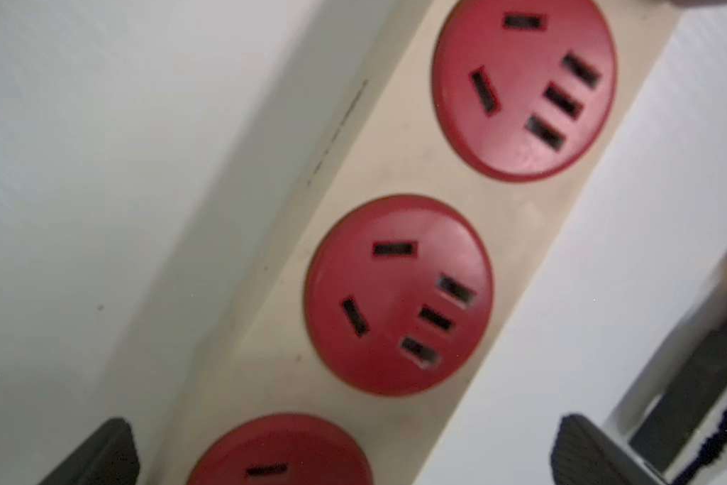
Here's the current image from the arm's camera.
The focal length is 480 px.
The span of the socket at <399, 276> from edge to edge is 0.03 m.
